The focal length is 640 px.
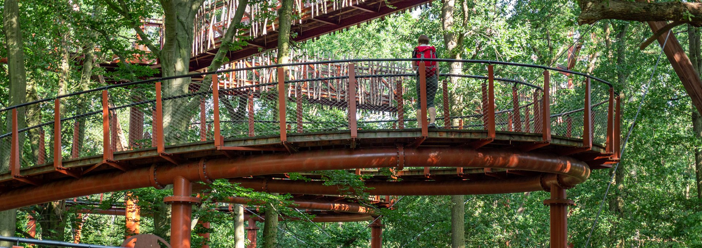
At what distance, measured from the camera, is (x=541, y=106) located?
12.1 m

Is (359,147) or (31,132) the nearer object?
(359,147)

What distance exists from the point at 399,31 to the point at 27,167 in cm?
3065

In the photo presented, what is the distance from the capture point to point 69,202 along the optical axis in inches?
870

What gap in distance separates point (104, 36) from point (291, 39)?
578 cm

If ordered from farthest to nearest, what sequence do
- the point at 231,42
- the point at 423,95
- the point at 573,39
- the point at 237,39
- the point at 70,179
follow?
1. the point at 573,39
2. the point at 237,39
3. the point at 231,42
4. the point at 70,179
5. the point at 423,95

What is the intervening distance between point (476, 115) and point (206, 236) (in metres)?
13.8

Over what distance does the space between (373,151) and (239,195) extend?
12.2 ft

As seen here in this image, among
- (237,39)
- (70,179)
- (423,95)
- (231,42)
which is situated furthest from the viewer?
(237,39)

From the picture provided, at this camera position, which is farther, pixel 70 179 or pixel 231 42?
pixel 231 42

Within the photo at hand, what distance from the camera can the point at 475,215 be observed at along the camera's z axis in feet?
71.3

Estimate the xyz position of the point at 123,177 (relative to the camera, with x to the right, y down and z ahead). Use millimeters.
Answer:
(-4195, 984, 11734)

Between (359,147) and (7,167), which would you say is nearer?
(359,147)

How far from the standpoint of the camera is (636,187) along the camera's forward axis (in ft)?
72.8

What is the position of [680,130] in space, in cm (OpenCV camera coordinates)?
(1308, 25, 2523)

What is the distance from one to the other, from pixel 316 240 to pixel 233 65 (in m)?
7.49

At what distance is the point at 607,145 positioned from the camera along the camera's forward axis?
1219 centimetres

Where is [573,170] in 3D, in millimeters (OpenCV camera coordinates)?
(4268, 885, 12234)

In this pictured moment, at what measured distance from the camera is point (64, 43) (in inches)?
679

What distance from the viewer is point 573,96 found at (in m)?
22.2

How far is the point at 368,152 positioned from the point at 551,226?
202 inches

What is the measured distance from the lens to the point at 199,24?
20531 millimetres

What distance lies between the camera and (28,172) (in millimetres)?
11938
